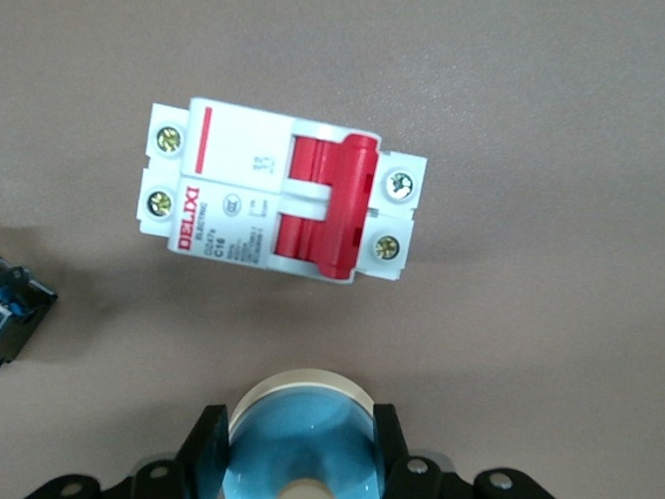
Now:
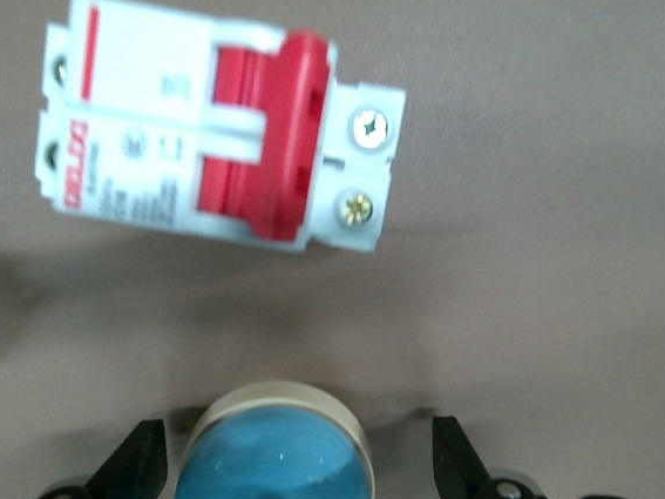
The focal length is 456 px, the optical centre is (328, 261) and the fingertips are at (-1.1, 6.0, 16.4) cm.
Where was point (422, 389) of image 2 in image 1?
[430, 376]
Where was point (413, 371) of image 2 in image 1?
[423, 366]
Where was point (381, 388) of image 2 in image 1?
[396, 378]
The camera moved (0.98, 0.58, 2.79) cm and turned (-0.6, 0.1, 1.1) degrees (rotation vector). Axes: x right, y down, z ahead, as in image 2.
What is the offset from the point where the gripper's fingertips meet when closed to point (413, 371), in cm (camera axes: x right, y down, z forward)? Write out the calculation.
In image 1: (423, 366)
Lens distortion: small, but there's too little parallax to triangulate reliably
Depth ≈ 15.0 cm
Right of the camera = (x - centre x) · depth / focal length = (413 - 328) · 15.0 / 456 = 2.8 cm
Down from the camera = (y - centre y) · depth / focal length = (371 - 261) · 15.0 / 456 = 3.6 cm
From the fingertips = (right, down, depth) - fingertips = (2.8, 3.6, 15.0) - (-1.1, 6.0, 16.4) = (3.9, -2.4, -1.4) cm
Would closing now pinch that exact spot? no
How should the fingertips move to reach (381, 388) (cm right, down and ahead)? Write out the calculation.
In image 1: (396, 378)
Lens distortion: small
Without the rotation = (396, 378) rotated by (0.6, -0.1, -1.1) degrees = (397, 372)
Parallax in x = 397 - 381 = 16 px
Pixels from centre = 397 - 328 = 69 px
Depth = (focal length · move right - pixels from centre · move ahead) / parallax = (456 · 0.98 - 69 · 2.79) / 16 = (446.88 - 192.51) / 16 = 254.37 / 16 = 15.9 cm
Right of the camera = (x - centre x) · depth / focal length = (381 - 328) · 15.9 / 456 = 1.8 cm
Down from the camera = (y - centre y) · depth / focal length = (388 - 261) · 15.9 / 456 = 4.4 cm
From the fingertips = (right, down, depth) - fingertips = (1.8, 4.4, 15.9) - (-1.1, 6.0, 16.4) = (2.9, -1.6, -0.5) cm
Would closing now pinch that exact spot? maybe
